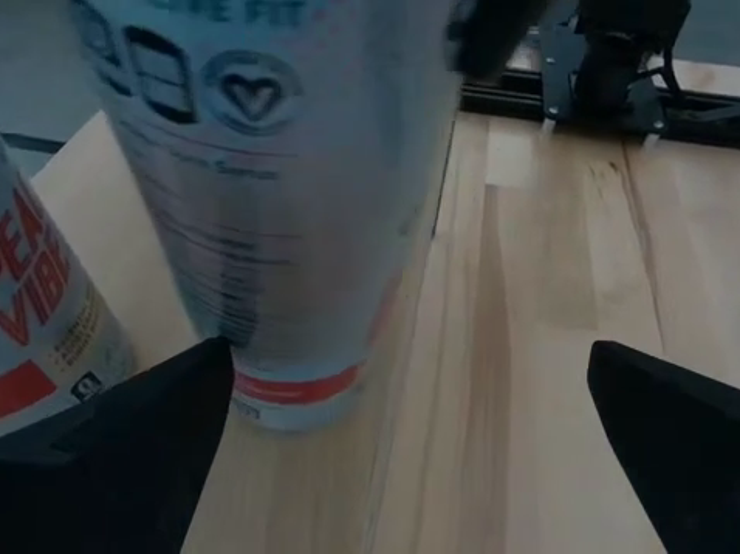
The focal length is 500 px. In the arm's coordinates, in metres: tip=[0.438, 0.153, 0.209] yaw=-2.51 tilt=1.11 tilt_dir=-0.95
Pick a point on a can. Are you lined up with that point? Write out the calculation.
Can: at (3, 342)
Spot straight below the gripper: (427, 368)
Error right in the picture: about -0.101 m
Error up in the picture: about 0.009 m
Picture right, in the arm's axes = (cos(yaw), sin(yaw)) = (cos(-2.51), sin(-2.51)) = (-0.807, -0.590)
Picture up, in the arm's axes = (-sin(yaw), cos(yaw)) = (0.590, -0.807)
Move = error right * picture right + error up * picture up = -0.101 * (-0.807, -0.590) + 0.009 * (0.590, -0.807) = (0.087, 0.052) m
Goal = tip + move = (0.438, 0.153) + (0.087, 0.052) = (0.525, 0.205) m
Distance to move = sqrt(0.087^2 + 0.052^2) = 0.101 m
Lined up (within 0.02 m)? 0.101 >= 0.02, so no
